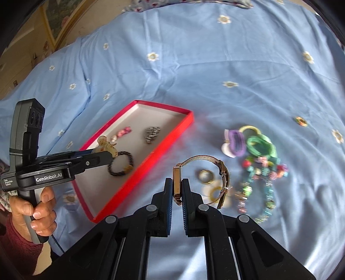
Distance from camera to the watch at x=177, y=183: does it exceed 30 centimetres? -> no
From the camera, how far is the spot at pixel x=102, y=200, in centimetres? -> approx. 20.9 centimetres
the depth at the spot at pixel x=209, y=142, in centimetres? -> approx. 22.9 centimetres
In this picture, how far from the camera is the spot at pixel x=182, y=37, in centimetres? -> approx. 37.7 centimetres
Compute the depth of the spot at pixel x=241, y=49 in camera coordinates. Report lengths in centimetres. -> approx. 31.1 centimetres
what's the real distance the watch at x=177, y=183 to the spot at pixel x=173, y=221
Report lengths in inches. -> approx. 2.9 inches
